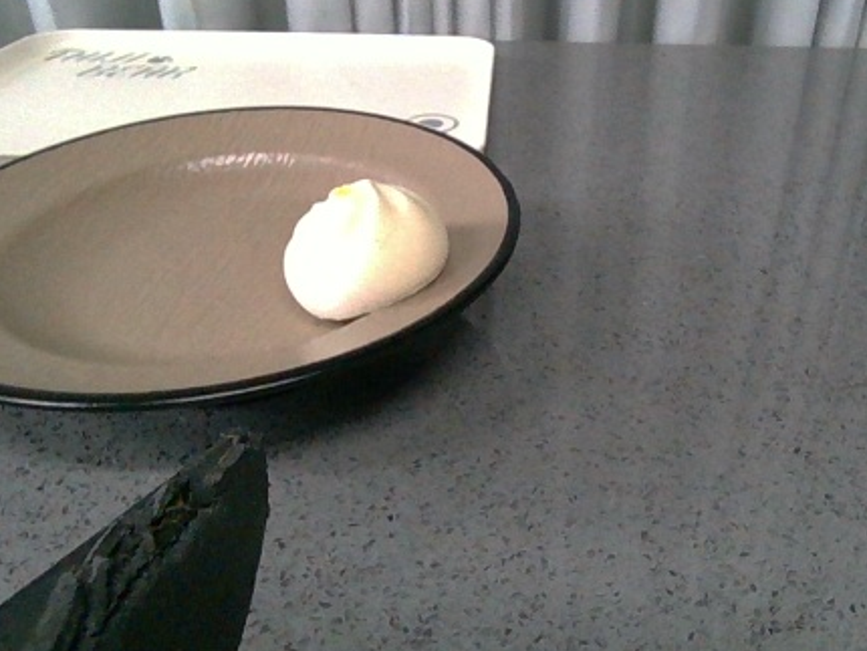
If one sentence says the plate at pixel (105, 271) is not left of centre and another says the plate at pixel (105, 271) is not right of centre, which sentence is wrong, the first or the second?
The first
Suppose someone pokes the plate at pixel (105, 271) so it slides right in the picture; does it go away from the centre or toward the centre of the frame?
Toward the centre
